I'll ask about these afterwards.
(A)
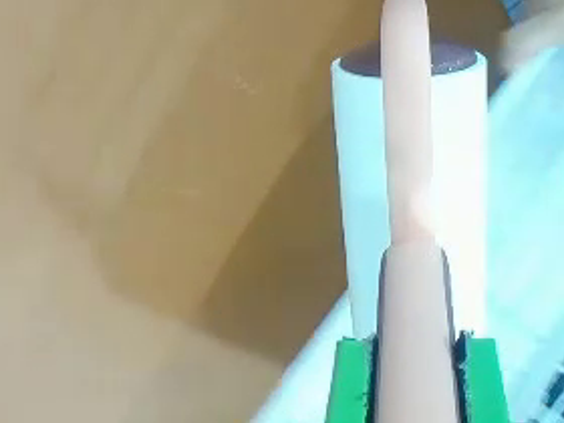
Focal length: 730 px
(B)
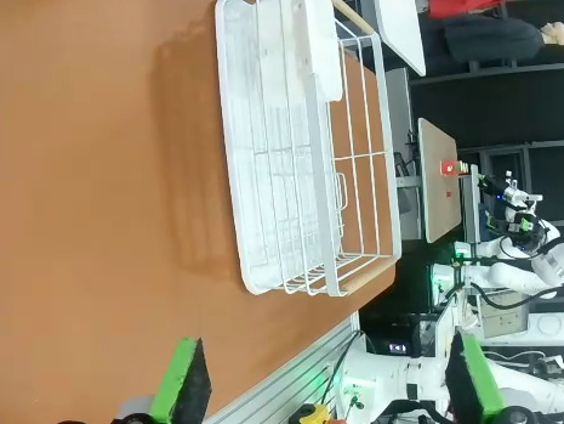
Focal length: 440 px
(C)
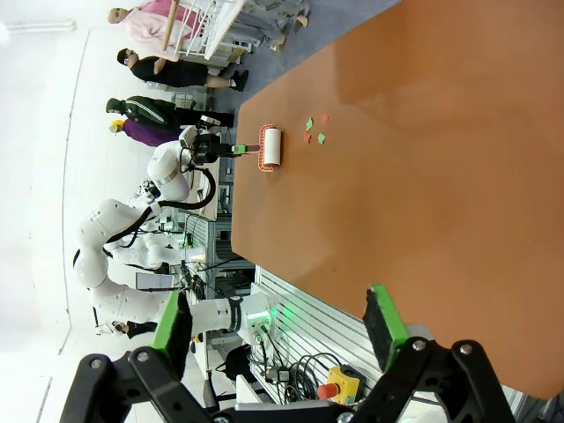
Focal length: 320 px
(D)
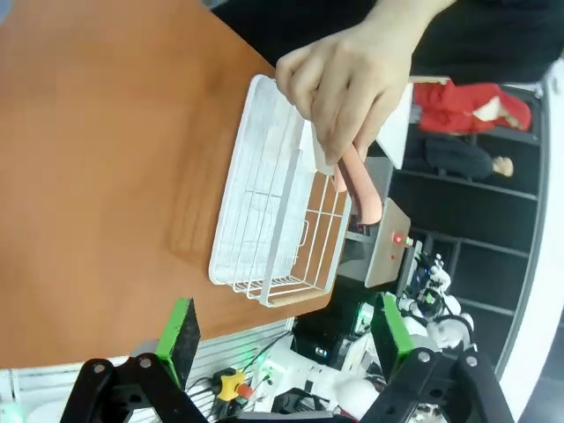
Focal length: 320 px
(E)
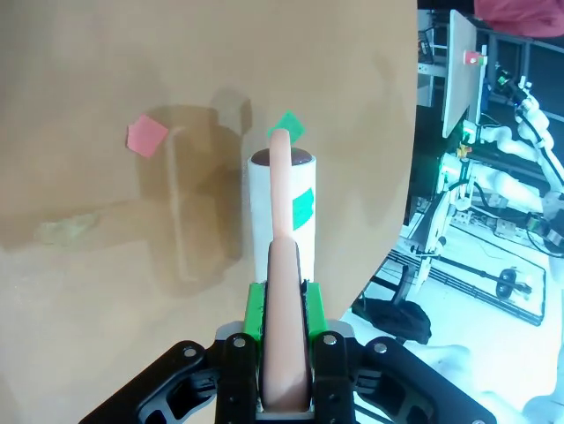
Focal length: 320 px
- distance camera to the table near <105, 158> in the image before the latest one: 15 inches
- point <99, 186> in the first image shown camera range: 18 inches
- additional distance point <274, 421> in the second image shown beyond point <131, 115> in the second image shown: 14 inches
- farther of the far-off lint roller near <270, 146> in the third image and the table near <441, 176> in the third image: the far-off lint roller
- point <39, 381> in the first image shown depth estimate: 19 inches
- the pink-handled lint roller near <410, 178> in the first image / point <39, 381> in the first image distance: 16 inches
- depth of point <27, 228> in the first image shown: 18 inches
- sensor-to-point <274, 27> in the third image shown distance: 95 inches
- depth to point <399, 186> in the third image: 20 inches
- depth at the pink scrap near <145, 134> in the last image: 7 inches
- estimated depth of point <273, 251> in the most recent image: 6 inches
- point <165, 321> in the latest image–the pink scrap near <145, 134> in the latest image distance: 5 inches
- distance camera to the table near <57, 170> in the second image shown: 14 inches
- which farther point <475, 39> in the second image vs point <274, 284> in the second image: point <475, 39> in the second image
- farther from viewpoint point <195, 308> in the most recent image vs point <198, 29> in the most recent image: point <195, 308> in the most recent image
